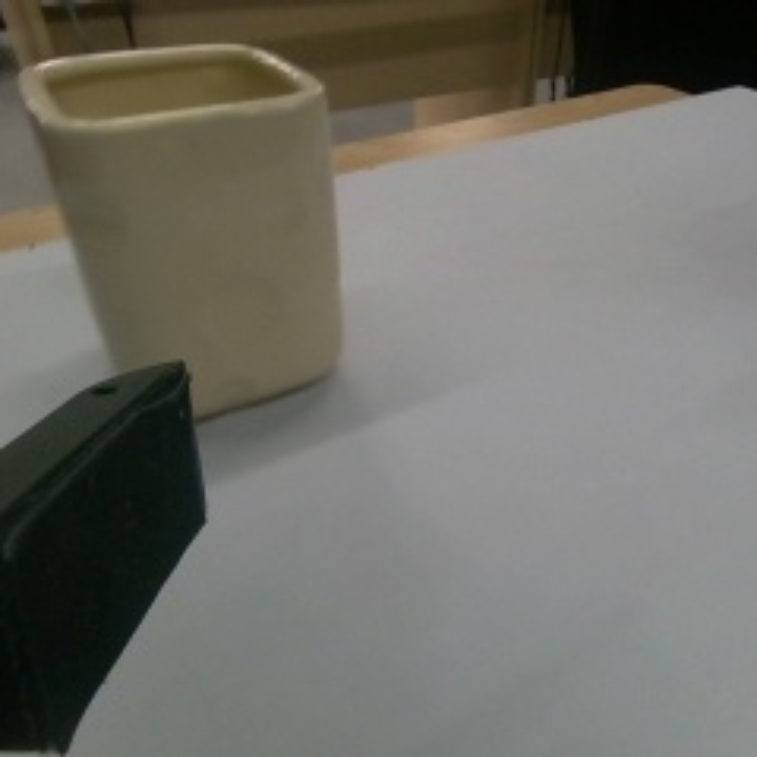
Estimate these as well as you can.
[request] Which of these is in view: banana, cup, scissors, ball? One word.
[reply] Cup
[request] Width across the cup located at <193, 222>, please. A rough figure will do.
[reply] approximately 0.08 metres
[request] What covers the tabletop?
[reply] A plain white sheet, like paper
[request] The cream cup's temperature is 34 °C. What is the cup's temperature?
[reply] 34 °C
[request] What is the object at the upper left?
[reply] A cream ceramic cup
